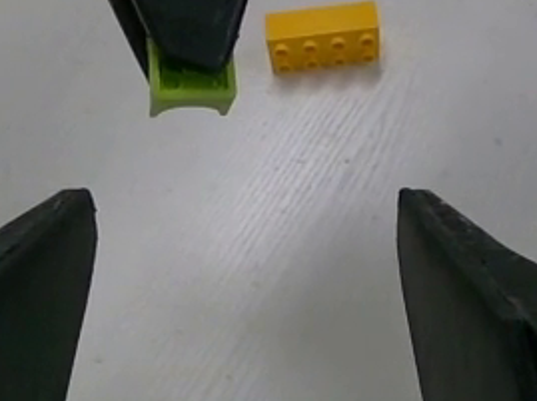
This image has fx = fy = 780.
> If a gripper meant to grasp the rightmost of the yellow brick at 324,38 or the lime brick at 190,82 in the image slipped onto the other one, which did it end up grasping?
The lime brick
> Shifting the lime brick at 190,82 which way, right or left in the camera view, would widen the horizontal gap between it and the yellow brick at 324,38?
Left
